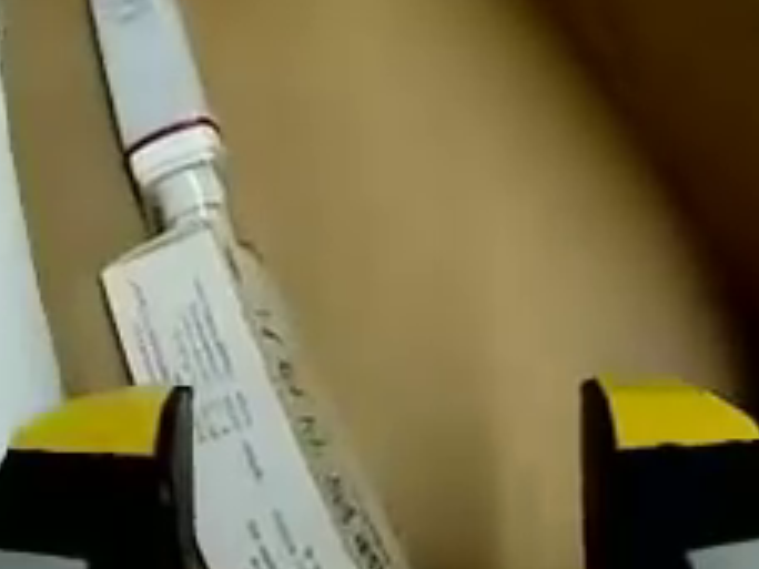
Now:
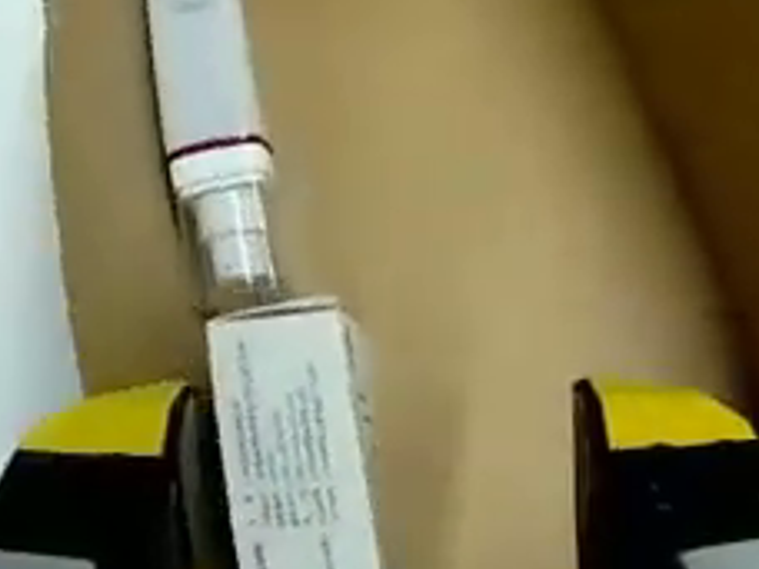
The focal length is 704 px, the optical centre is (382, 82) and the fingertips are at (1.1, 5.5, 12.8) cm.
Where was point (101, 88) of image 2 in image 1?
[57, 100]
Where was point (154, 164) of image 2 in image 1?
[116, 164]
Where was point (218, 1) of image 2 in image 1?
[156, 10]
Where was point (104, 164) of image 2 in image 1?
[68, 170]
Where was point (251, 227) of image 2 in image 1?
[210, 202]
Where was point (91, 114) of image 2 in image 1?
[50, 124]
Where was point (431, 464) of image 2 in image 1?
[408, 412]
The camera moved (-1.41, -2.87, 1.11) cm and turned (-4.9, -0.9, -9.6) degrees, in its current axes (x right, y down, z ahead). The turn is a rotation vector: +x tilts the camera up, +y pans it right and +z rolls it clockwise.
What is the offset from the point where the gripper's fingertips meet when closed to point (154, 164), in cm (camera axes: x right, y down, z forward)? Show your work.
In image 1: (116, 164)
Lens distortion: large, but it has little effect on this depth
Corrected for the turn = (116, 164) rotated by (4.9, 0.9, 9.6) degrees = (125, 59)
Parallax in y = 59 − 164 = -105 px
Pixels from centre = 59 − 82 = -23 px
Depth = (focal length × move down − pixels from centre × move ahead) / parallax = (704 × (-2.87) − (-23) × 1.11) / (-105) = (-2020.48 − (-25.53)) / (-105) = -1994.95 / (-105) = 19.0 cm
Right of the camera ≈ -6.4 cm
Down from the camera ≈ 2.3 cm
From the fingertips = (right, down, depth) − fingertips = (-6.4, 2.3, 19.0) − (1.1, 5.5, 12.8) = (-7.5, -3.2, 6.2) cm
If I closed now, would that point be between the fingertips? no
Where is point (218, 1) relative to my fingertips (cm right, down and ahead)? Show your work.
In image 1: (156, 10)
Lens distortion: small
Corrected for the turn = (156, 10) rotated by (4.9, 0.9, 9.6) degrees = (185, -87)
Parallax in y = -87 − 1 = -88 px
Pixels from centre = -87 − 82 = -169 px
Depth = (focal length × move down − pixels from centre × move ahead) / parallax = (704 × (-2.87) − (-169) × 1.11) / (-88) = (-2020.48 − (-187.59)) / (-88) = -1832.89 / (-88) = 20.8 cm
Right of the camera ≈ -5.0 cm
Down from the camera ≈ -2.4 cm
From the fingertips = (right, down, depth) − fingertips = (-5.0, -2.4, 20.8) − (1.1, 5.5, 12.8) = (-6.1, -7.9, 8.0) cm
If I closed now, would that point be between the fingertips? no
